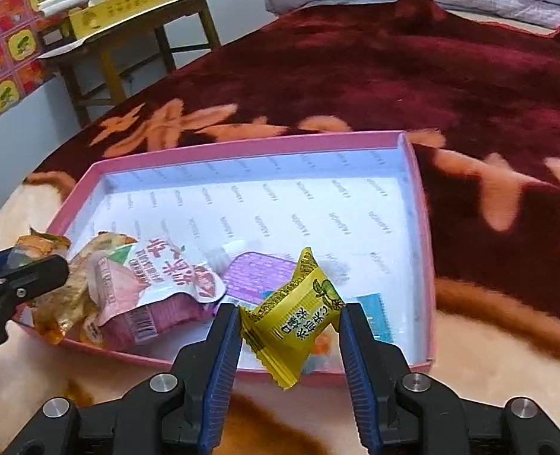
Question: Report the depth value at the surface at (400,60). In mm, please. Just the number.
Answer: 445

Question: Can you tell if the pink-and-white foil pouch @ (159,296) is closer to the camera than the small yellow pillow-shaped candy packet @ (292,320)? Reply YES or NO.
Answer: NO.

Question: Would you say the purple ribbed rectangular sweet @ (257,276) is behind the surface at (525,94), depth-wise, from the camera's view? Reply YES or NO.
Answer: NO.

